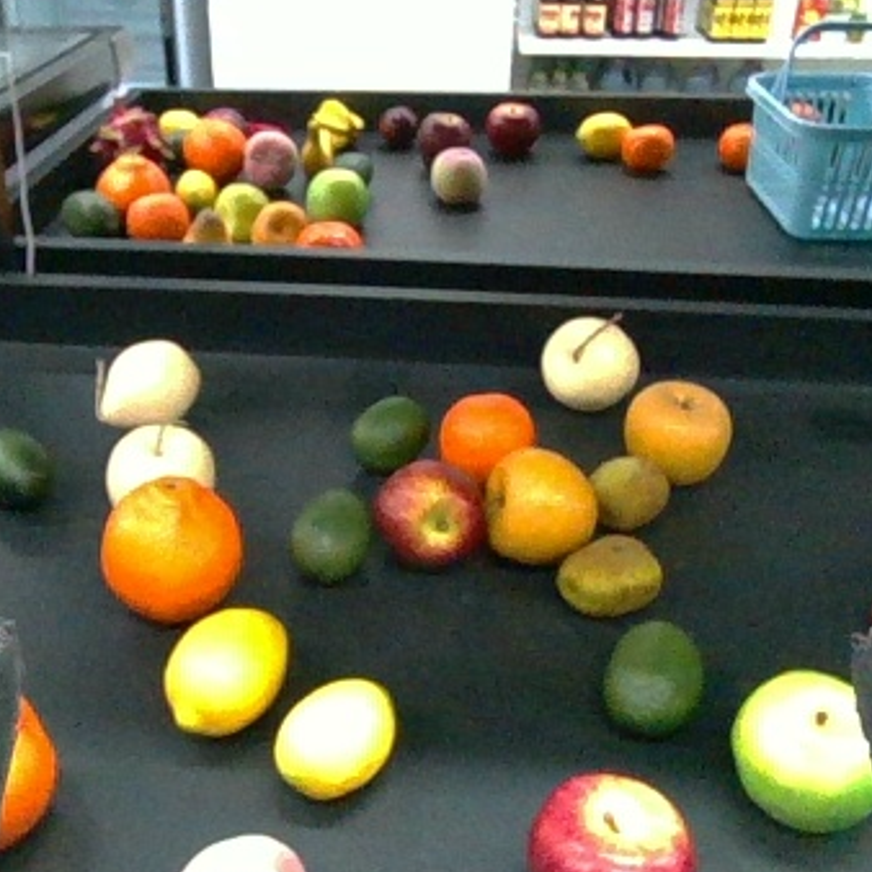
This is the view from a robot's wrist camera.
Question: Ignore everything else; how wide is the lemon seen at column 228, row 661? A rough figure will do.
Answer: 7 centimeters or so.

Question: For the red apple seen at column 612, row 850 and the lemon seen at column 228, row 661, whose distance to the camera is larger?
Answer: The more distant is the lemon.

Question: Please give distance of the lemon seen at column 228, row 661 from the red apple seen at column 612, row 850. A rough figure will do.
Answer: Close to 24 centimeters.

